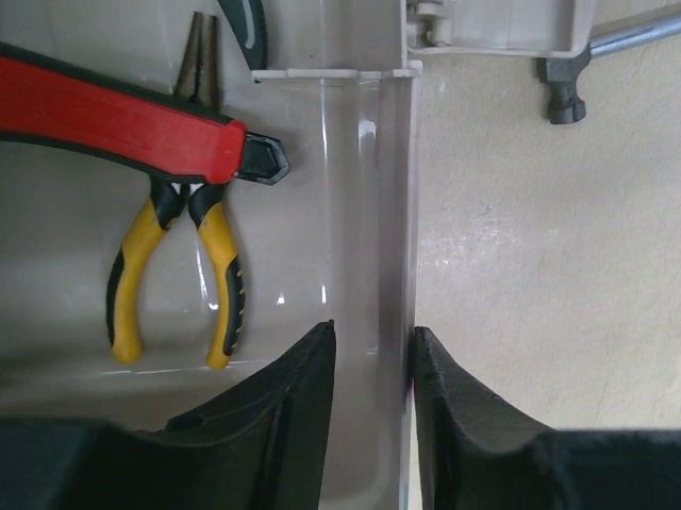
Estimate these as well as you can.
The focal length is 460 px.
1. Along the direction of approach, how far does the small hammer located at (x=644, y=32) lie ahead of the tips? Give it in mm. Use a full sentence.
Counting only the direction the gripper points, the small hammer located at (x=644, y=32) is ahead of the jaw tips by 149 millimetres.
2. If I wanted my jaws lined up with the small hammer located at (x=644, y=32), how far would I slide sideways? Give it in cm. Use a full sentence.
Measured sideways from the fingers, the position of the small hammer located at (x=644, y=32) is 12.8 centimetres right.
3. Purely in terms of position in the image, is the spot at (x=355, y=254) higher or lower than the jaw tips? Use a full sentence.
In the image, the spot at (x=355, y=254) appears higher than the jaw tips.
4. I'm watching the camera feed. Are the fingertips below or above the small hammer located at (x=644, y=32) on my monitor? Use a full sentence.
The fingertips appear below the small hammer located at (x=644, y=32) in the frame.
